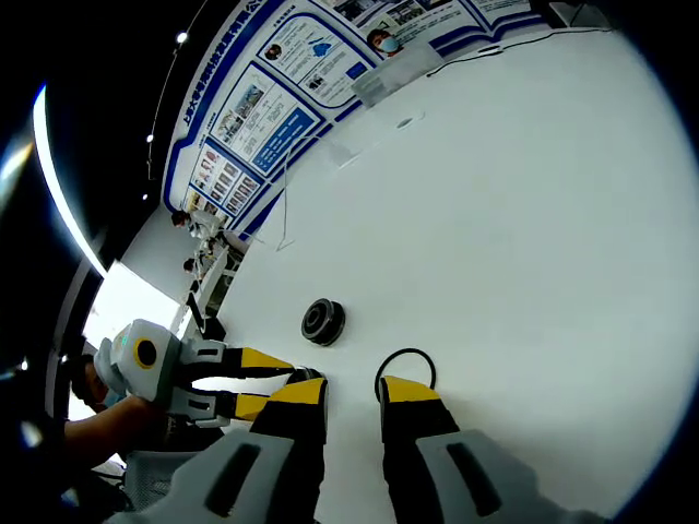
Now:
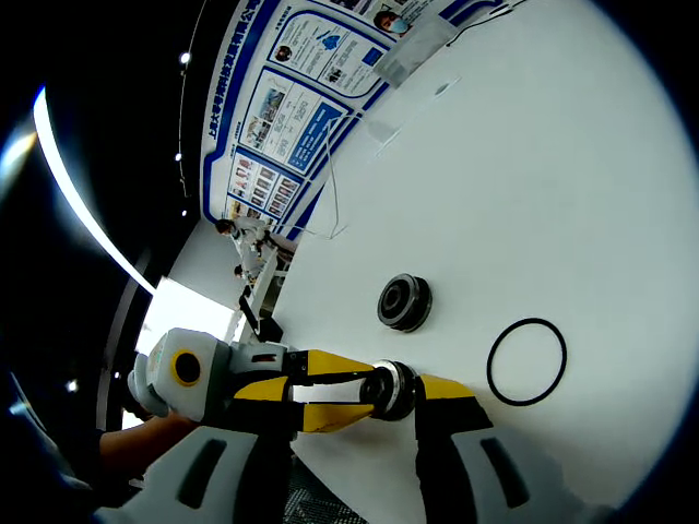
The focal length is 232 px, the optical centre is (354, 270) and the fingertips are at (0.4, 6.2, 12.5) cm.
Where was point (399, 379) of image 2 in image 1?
[315, 379]
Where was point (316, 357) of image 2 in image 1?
[249, 354]
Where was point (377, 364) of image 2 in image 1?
[297, 366]
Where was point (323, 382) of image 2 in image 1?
[254, 376]
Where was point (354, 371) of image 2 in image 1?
[277, 367]
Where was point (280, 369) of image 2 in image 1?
[219, 362]
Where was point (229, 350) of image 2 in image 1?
[180, 343]
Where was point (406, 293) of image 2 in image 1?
[323, 314]
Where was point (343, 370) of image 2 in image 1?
[268, 365]
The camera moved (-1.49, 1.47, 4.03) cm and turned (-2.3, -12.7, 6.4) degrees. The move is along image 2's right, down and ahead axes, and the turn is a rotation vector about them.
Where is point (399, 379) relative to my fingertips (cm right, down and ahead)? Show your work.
In image 1: (315, 379)
Lens distortion: too large to triangulate
Depth by eye ≈ 12.6 cm
Right of the camera ≈ 2.7 cm
Down from the camera ≈ 6.5 cm
From the fingertips = (right, down, depth) − fingertips = (2.7, 6.5, 12.6) − (0.4, 6.2, 12.5) = (2.3, 0.3, 0.1) cm
Would closing now pinch that exact spot? maybe
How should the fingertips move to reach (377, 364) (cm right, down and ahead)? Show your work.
In image 1: (297, 366)
Lens distortion: too large to triangulate
Depth by eye ≈ 14.7 cm
Right of the camera ≈ 1.6 cm
Down from the camera ≈ 6.3 cm
From the fingertips = (right, down, depth) − fingertips = (1.6, 6.3, 14.7) − (0.4, 6.2, 12.5) = (1.2, 0.1, 2.2) cm
Would closing now pinch that exact spot? no
